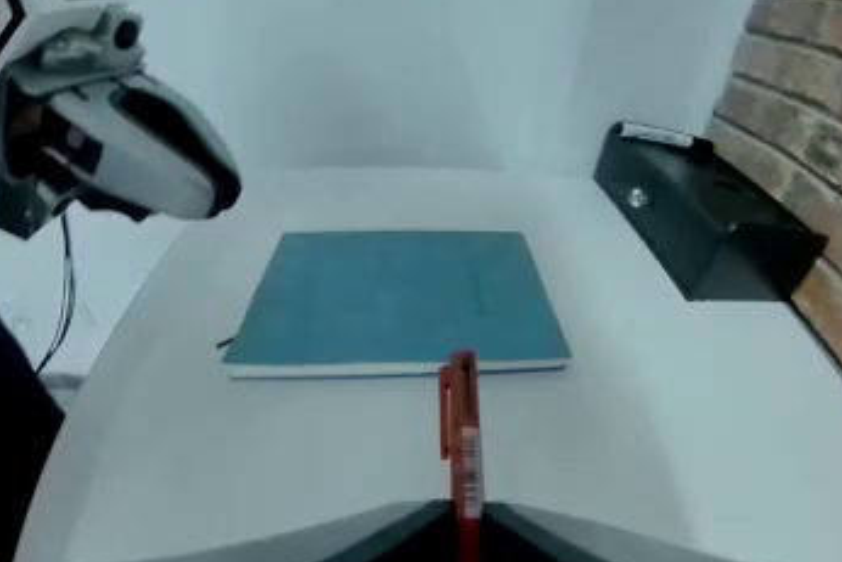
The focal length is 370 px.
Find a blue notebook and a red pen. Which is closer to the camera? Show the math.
Blue notebook: at (358, 300), depth ≈ 24.5 cm
Red pen: at (461, 378), depth ≈ 14.3 cm
Comparison: 14.3 < 24.5
Closer: red pen
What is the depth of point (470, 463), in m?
0.13
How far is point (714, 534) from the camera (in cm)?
16.2
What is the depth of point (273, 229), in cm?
31.7
